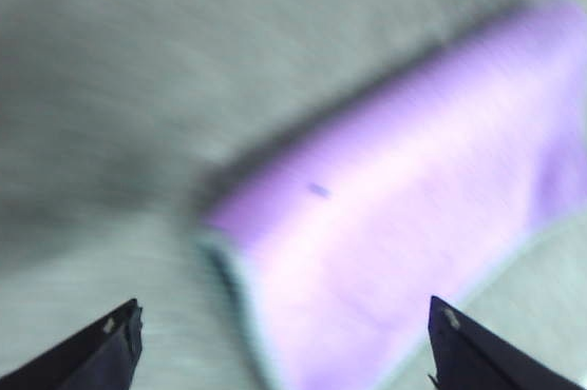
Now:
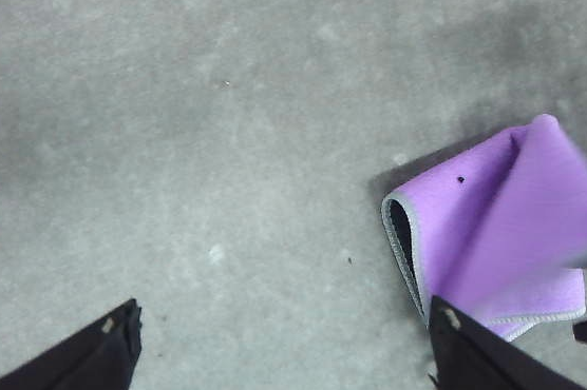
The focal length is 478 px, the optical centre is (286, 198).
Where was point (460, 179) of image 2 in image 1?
[317, 190]
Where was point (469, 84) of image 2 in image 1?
[318, 10]
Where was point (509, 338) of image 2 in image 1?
[381, 373]
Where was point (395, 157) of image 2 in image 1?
[207, 150]
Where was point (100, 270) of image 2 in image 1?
out of view
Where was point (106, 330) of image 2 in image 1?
on the gripper
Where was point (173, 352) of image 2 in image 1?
out of view
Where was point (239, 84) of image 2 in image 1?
out of view
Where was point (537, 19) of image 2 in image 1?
out of view
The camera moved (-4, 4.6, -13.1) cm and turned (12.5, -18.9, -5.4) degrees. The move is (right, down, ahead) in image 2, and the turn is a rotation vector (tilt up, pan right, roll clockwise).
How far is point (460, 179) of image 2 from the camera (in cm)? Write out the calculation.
In image 1: (317, 190)
Lens distortion: small
Corrected for the turn = (317, 190) rotated by (-12.5, 18.9, 5.4) degrees = (484, 312)
Shift in y = 312 - 179 = 133 px
Pixels from centre = 312 - 198 = 114 px
Depth = (focal length · move down - pixels from centre · move ahead) / shift = (478 · 4.6 - 114 · (-13.1)) / 133 = (2198.8 - (-1493.4)) / 133 = 3692.2 / 133 = 27.8 cm
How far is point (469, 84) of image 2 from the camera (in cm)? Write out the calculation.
In image 1: (318, 10)
Lens distortion: small
Corrected for the turn = (318, 10) rotated by (-12.5, 18.9, 5.4) degrees = (493, 124)
Shift in y = 124 - 84 = 40 px
Pixels from centre = 124 - 198 = -74 px
Depth = (focal length · move down - pixels from centre · move ahead) / shift = (478 · 4.6 - (-74) · (-13.1)) / 40 = (2198.8 - 969.4) / 40 = 1229.4 / 40 = 30.7 cm
